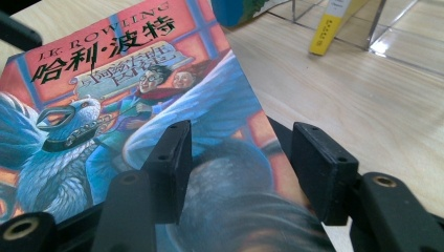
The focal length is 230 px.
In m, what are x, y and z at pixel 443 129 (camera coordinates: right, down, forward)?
(0.152, 0.003, 0.155)

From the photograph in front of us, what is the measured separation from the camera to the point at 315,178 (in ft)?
0.249

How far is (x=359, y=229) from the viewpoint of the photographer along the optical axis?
63 mm

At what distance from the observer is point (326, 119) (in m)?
0.174

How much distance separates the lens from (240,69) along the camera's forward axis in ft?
0.432

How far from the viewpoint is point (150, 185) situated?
6.3 cm

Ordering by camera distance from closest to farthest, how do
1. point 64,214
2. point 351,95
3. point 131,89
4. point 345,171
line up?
1. point 345,171
2. point 64,214
3. point 131,89
4. point 351,95

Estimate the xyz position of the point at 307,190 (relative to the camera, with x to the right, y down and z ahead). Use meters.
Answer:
(0.031, 0.023, 0.081)

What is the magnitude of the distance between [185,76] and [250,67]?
0.095 m

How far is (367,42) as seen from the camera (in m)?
0.205

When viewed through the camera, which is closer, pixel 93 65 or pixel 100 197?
pixel 100 197

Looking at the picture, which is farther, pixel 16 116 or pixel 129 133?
pixel 16 116

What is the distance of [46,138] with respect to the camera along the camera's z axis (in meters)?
0.133

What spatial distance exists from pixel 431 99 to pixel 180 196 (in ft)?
0.656

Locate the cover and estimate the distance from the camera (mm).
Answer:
[119, 95], 142 mm

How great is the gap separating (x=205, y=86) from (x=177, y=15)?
74 mm

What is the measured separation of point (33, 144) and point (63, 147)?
0.84 inches

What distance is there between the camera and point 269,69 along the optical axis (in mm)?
212
